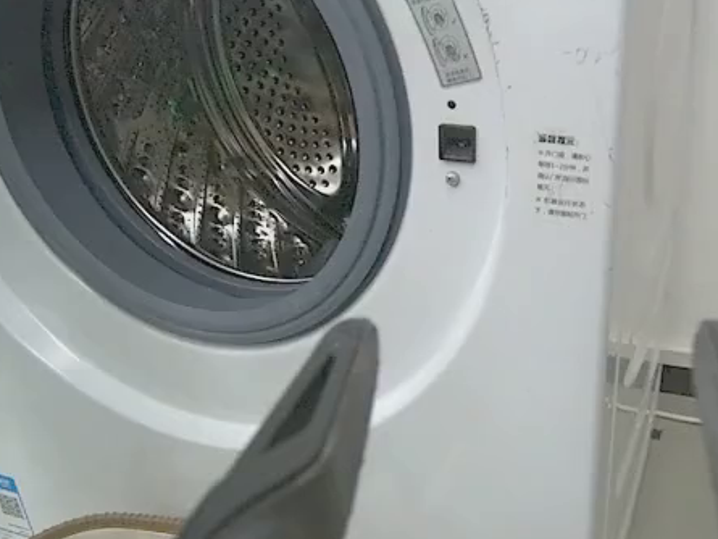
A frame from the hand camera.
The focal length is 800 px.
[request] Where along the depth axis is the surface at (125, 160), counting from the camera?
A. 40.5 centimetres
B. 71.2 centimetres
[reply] B.
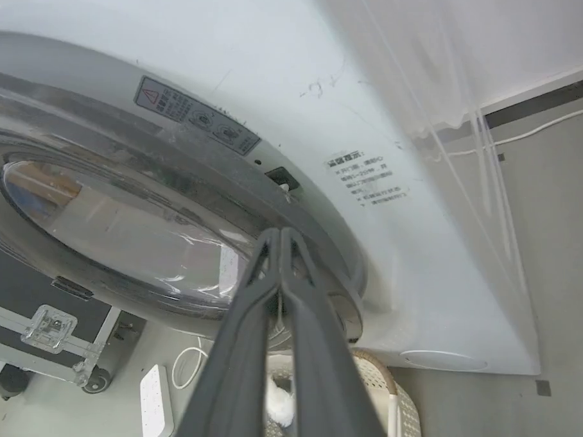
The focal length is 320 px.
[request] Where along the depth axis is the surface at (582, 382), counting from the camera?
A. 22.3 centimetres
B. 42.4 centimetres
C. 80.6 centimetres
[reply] B.
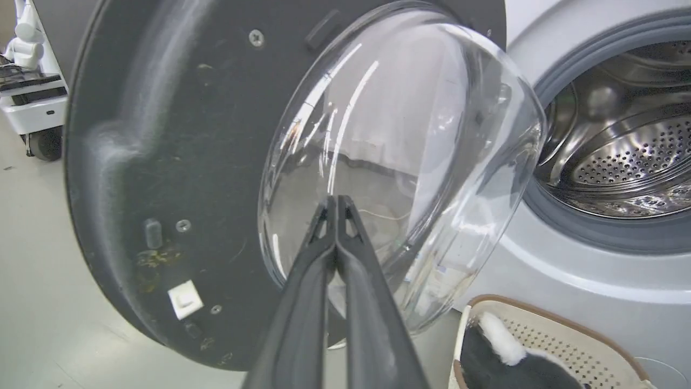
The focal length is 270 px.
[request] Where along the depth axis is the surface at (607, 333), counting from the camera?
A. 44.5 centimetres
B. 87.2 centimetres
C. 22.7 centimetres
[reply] A.
